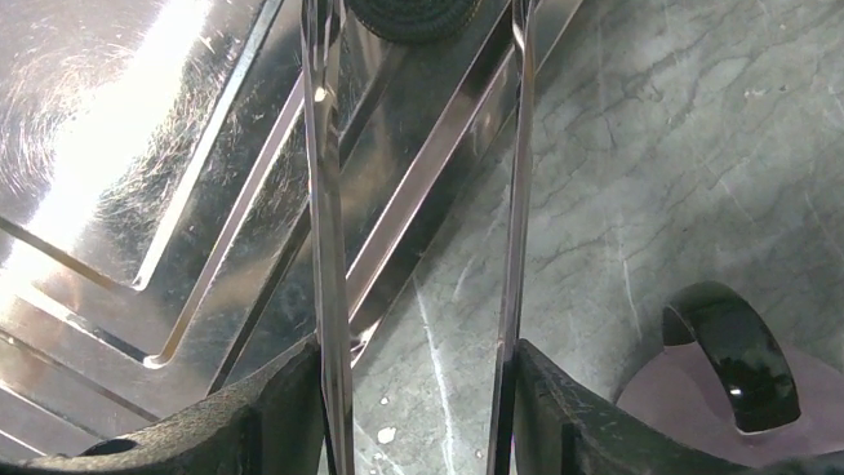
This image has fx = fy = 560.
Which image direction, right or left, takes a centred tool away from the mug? Left
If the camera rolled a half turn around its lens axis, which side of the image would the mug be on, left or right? Left
